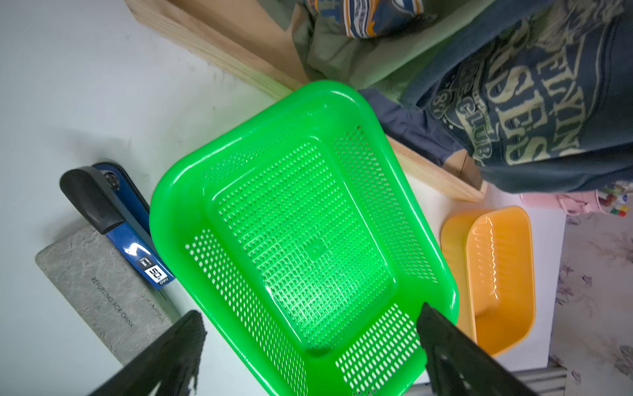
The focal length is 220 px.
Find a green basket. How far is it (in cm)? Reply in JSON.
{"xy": [295, 242], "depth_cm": 33.8}
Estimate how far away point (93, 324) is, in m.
0.242
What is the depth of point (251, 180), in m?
0.315
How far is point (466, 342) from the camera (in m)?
0.072
